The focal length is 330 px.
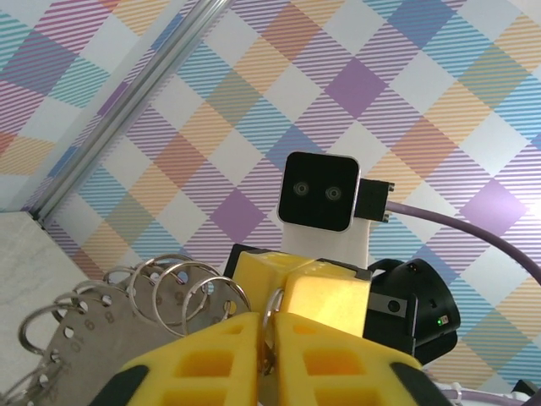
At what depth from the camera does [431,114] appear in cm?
63.6

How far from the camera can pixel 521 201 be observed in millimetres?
618

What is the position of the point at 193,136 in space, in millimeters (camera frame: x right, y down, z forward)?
(-154, -145, 713)

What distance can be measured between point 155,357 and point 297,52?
70.0cm

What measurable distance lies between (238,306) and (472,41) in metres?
0.732

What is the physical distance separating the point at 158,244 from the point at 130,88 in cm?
33.8

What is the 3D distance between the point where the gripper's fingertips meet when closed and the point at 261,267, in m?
0.022

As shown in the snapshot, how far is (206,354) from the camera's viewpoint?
7.1cm

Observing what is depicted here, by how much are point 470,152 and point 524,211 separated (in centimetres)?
14.9

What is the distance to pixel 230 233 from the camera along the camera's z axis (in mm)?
707

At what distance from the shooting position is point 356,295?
10.7cm

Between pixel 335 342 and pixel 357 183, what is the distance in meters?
0.120

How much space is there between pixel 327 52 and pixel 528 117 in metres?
0.395

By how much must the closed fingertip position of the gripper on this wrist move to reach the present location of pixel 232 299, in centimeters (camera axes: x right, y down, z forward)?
(-1.2, -0.3, 2.0)

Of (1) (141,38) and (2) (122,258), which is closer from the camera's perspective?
(1) (141,38)

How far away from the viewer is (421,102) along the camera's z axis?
63.8 cm

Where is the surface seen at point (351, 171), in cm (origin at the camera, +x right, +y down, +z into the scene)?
(4.6, -1.8, 17.9)

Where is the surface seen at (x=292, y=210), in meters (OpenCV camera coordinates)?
(0.015, 0.003, 0.187)

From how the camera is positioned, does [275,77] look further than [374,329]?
Yes

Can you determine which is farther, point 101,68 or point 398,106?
point 398,106

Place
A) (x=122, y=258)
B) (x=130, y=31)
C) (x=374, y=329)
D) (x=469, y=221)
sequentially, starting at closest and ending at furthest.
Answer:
(x=374, y=329) < (x=130, y=31) < (x=469, y=221) < (x=122, y=258)

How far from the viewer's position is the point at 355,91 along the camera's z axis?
65.7cm

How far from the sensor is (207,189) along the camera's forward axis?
28.05 inches

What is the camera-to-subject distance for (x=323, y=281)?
101 mm

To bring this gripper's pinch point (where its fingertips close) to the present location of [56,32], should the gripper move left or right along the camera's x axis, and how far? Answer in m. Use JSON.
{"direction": "left", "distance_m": 0.313}

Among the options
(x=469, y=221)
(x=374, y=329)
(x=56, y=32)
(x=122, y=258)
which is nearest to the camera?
(x=374, y=329)

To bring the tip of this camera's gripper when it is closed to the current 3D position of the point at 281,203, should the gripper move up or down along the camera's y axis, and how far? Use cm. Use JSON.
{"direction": "up", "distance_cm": 3.6}
